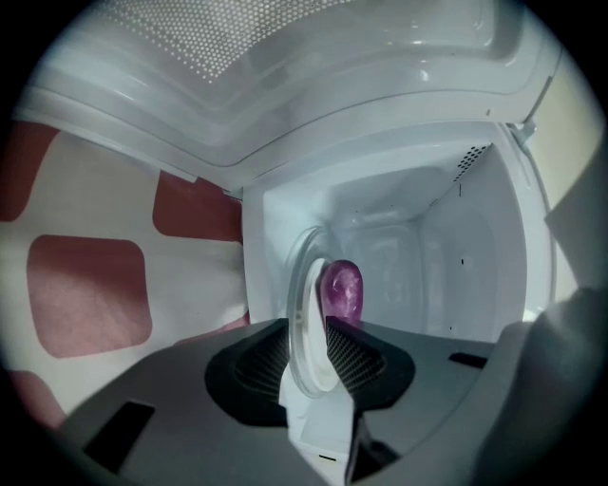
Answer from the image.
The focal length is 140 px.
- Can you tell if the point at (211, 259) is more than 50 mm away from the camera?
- Yes
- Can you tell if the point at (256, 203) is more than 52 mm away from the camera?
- Yes
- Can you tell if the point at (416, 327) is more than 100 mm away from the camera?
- Yes
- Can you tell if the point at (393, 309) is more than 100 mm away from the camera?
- Yes
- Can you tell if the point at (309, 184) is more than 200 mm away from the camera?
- No
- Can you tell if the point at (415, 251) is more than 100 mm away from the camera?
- Yes
